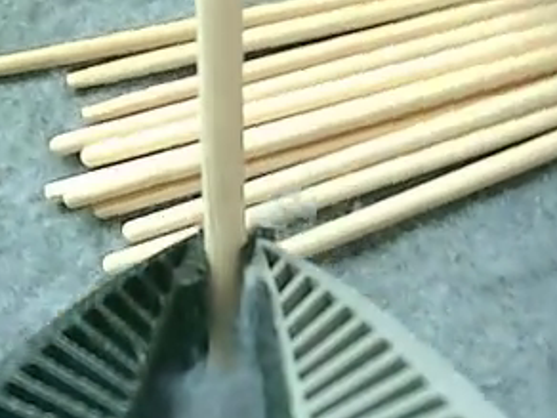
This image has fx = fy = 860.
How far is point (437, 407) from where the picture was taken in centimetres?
9.3

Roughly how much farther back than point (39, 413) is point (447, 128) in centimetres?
11.8

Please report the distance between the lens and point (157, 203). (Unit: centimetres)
23.0

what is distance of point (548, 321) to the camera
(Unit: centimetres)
19.8

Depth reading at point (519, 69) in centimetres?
21.1

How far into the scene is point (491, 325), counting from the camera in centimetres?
20.1

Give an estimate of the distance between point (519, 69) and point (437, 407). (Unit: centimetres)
13.6

